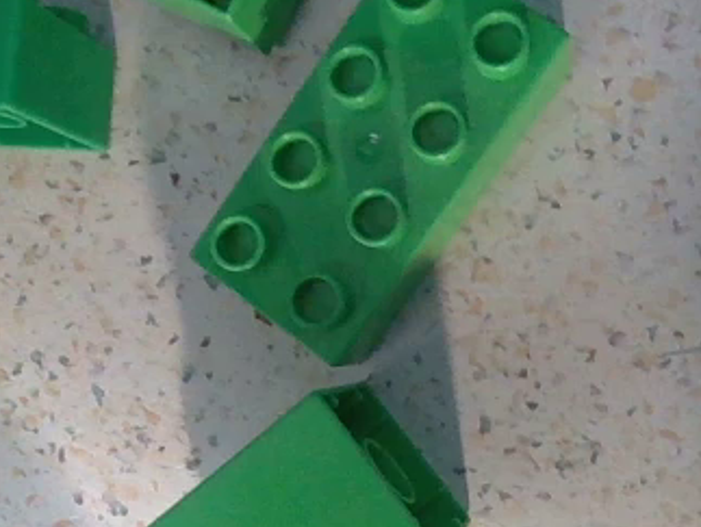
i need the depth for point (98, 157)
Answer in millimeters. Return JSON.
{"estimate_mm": 171}
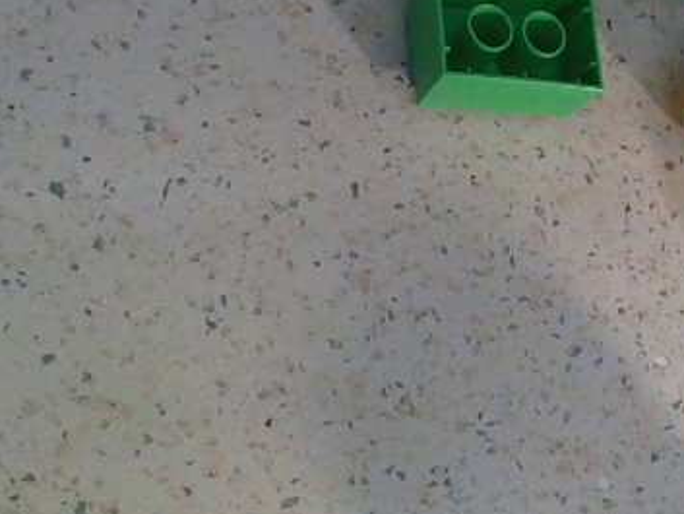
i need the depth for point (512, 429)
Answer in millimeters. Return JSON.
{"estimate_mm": 200}
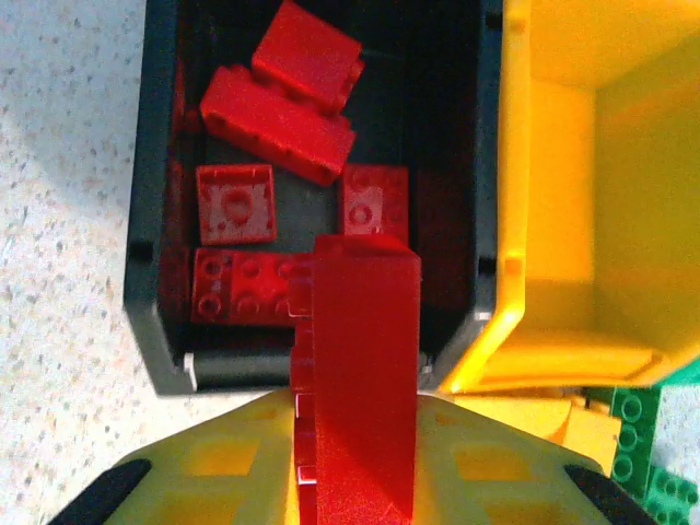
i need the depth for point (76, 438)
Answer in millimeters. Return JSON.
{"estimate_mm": 188}
